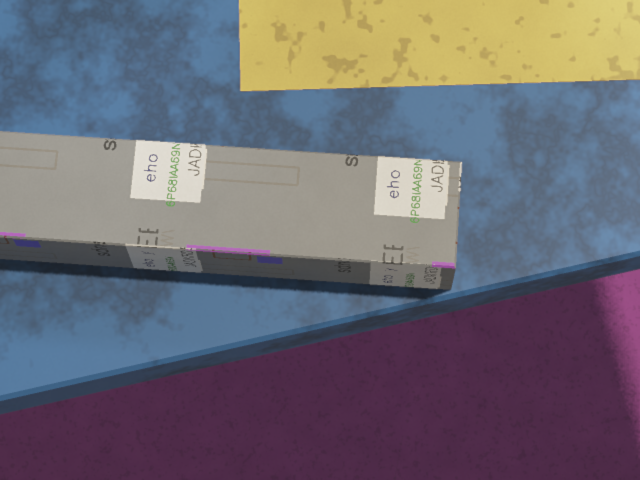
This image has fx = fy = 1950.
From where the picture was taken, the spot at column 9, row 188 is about 834 mm away.
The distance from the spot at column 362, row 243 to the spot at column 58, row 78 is 168 mm.
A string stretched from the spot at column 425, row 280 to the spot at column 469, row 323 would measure 740 mm.
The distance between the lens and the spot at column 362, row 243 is 825 mm.
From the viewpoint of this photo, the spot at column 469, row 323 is 1579 mm away.
